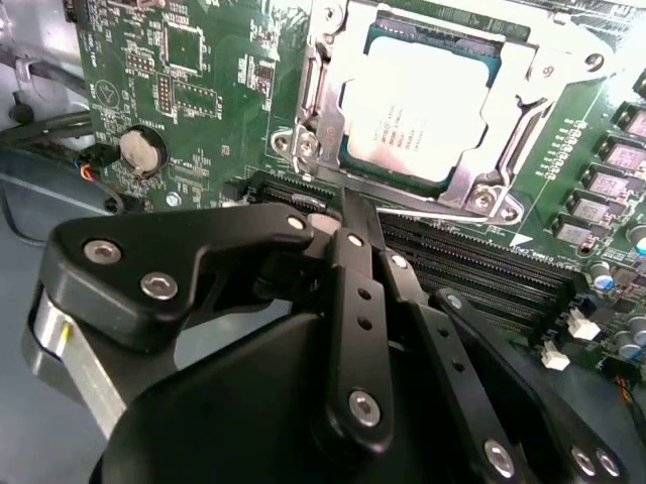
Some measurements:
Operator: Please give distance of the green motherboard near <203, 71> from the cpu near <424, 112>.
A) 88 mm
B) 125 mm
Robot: A
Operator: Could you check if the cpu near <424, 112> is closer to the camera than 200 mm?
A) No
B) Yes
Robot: B
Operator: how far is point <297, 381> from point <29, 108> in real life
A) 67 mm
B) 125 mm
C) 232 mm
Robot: C
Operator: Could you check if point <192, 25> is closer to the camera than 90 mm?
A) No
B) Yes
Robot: A
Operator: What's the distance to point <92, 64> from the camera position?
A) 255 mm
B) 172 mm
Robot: B
